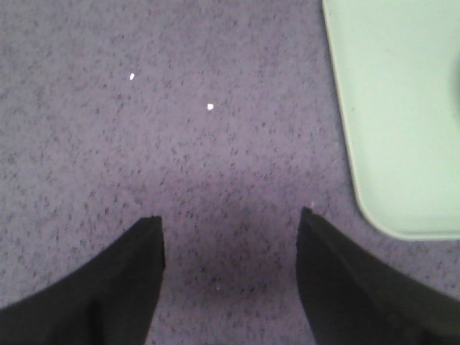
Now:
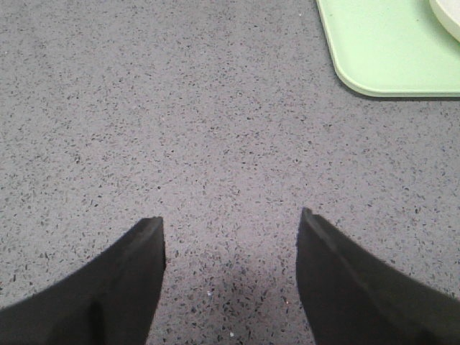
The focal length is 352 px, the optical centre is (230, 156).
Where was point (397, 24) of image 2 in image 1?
[430, 120]
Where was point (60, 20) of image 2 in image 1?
[31, 118]
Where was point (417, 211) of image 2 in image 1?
out of view
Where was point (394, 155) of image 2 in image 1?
hidden
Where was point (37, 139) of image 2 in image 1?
hidden
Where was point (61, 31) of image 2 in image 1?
[33, 137]
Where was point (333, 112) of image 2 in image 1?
hidden
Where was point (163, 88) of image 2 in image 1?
hidden
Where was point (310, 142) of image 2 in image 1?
hidden
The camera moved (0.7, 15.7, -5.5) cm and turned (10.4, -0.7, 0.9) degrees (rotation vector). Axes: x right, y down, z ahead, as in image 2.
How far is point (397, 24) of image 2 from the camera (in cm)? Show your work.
Same point in image 1: (430, 120)
Lens distortion: small
Without the rotation = (430, 120) rotated by (-10.4, 0.7, -0.9) degrees = (435, 181)
Shift in y = 181 − 24 = 157 px
Pixels from centre = 181 − 156 = 25 px
Depth = (focal length × move down − pixels from centre × move ahead) / shift = (352 × 15.7 − 25 × (-5.5)) / 157 = (5526.4 − (-137.5)) / 157 = 5663.9 / 157 = 36.1 cm
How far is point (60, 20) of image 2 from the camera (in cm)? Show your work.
Same point in image 1: (31, 118)
Lens distortion: small
Without the rotation = (31, 118) rotated by (-10.4, 0.7, -0.9) degrees = (37, 185)
Shift in y = 185 − 20 = 165 px
Pixels from centre = 185 − 156 = 29 px
Depth = (focal length × move down − pixels from centre × move ahead) / shift = (352 × 15.7 − 29 × (-5.5)) / 165 = (5526.4 − (-159.5)) / 165 = 5685.9 / 165 = 34.5 cm
